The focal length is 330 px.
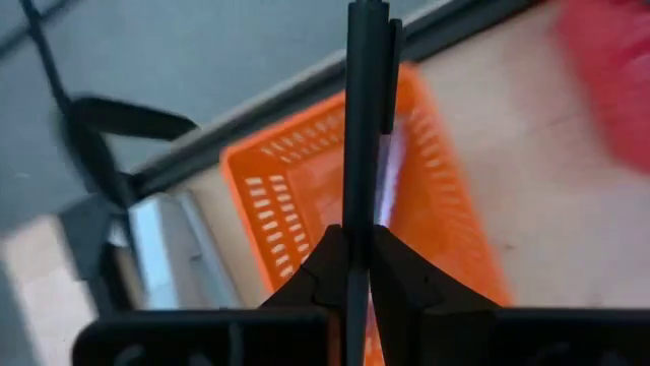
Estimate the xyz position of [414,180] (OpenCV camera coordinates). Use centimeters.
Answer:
(5.5, -0.4, 20.7)

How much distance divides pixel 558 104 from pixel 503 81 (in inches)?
1.25

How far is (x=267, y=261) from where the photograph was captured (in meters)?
0.182

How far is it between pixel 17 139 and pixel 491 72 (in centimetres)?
136.7

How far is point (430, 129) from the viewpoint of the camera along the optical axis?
0.152m

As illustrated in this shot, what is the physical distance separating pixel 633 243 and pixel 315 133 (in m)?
0.184

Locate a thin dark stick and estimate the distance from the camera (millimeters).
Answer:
(365, 122), 84 millimeters

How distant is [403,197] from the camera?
0.689ft

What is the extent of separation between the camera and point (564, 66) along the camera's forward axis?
18.2cm

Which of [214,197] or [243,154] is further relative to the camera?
[214,197]

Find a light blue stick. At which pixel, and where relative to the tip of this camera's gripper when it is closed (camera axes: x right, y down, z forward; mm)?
[391,173], offset (30, -27, 99)

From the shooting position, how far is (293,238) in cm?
21.2

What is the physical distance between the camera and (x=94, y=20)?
1.066 meters

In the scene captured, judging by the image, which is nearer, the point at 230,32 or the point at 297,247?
the point at 297,247

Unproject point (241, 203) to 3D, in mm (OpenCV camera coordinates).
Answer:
(-47, 10, 181)

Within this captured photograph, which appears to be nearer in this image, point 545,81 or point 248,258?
point 545,81

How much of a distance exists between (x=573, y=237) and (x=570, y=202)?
2.0 cm

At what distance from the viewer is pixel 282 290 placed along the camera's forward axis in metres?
0.064

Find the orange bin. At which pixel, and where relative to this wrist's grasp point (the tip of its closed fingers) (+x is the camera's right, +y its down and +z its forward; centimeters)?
[306,193], offset (-2.5, -1.4, 11.7)

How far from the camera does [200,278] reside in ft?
0.766
